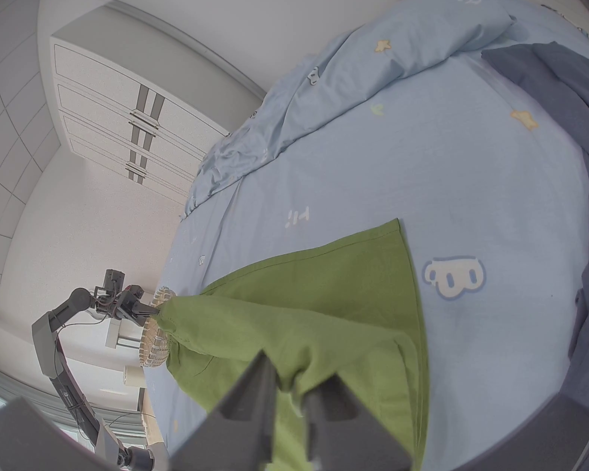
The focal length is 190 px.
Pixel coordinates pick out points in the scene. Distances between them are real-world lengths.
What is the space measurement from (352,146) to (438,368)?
0.997 feet

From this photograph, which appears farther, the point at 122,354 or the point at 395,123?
the point at 122,354

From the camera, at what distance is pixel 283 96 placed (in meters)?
0.491

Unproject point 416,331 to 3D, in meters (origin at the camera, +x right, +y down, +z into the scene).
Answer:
(0.102, 0.078, 0.134)

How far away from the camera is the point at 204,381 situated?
0.822 feet

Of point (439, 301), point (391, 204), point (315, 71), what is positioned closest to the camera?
point (439, 301)

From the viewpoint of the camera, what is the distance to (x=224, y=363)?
234 mm

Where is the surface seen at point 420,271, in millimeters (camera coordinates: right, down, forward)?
(114, 31, 156)

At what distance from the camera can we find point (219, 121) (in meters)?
1.086

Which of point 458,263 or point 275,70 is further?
point 275,70

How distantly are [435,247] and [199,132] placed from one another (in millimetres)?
1450

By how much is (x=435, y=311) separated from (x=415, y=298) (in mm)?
20

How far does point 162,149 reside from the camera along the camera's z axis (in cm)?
132.7

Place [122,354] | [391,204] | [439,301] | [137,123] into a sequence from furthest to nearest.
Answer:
[122,354], [137,123], [391,204], [439,301]

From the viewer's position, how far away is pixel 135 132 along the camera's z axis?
3.743 feet

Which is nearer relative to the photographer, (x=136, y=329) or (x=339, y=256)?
(x=339, y=256)

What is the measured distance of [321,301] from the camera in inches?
8.21

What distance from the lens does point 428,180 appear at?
0.596 feet

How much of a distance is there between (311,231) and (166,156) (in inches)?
67.93

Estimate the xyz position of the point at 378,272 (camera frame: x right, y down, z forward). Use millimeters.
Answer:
(82, 35, 179)

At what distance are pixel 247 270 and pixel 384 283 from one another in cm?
24.3

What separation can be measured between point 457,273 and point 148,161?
2152 millimetres

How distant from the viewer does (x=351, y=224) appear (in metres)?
0.233
